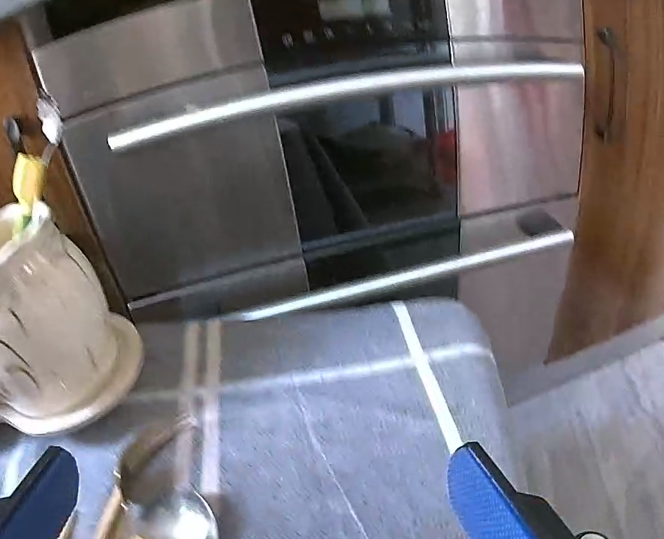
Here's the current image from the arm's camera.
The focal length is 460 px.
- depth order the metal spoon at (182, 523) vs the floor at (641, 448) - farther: The floor.
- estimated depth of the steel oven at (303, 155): 45.5 cm.
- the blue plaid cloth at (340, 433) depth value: 21.7 cm.
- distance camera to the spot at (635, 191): 60.7 cm.
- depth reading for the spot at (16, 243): 17.5 cm.
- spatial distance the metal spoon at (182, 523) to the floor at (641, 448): 87.2 cm.
